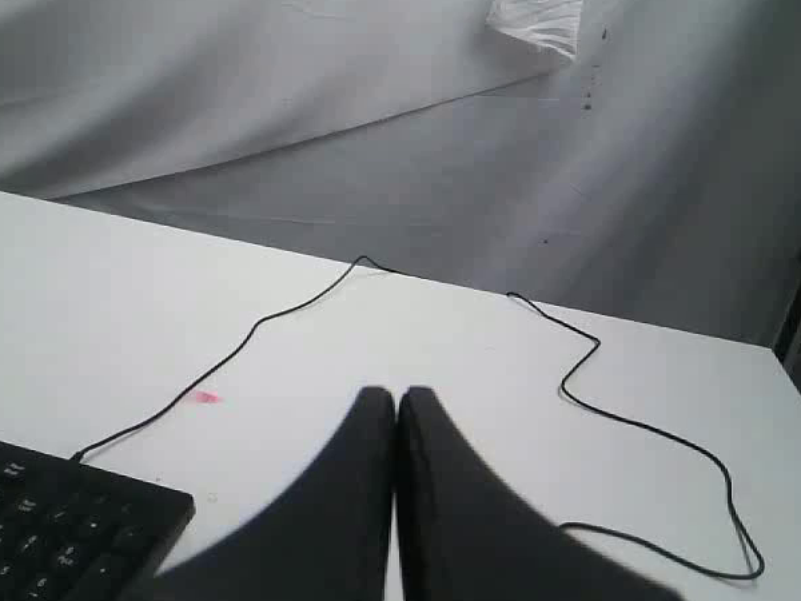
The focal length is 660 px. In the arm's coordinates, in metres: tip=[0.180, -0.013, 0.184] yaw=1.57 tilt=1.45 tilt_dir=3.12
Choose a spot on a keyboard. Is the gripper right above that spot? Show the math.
Keyboard: at (60, 534)
Spot straight below the gripper: below the picture
Gap right in the picture: about -0.136 m
Gap up in the picture: about 0.141 m
Picture right, in the arm's axes = (cos(yaw), sin(yaw)) = (cos(1.57), sin(1.57)) = (0.001, 1.000)
Picture up, in the arm's axes = (-sin(yaw), cos(yaw)) = (-1.000, 0.001)
Move = gap right * picture right + gap up * picture up = -0.136 * (0.001, 1.000) + 0.141 * (-1.000, 0.001) = (-0.141, -0.136) m
Goal = tip + move = (0.180, -0.013) + (-0.141, -0.136) = (0.039, -0.149) m
Length of the move = sqrt((-0.141)^2 + (-0.136)^2) = 0.196 m
Lined up (within 0.02 m)? 0.196 >= 0.02, so no
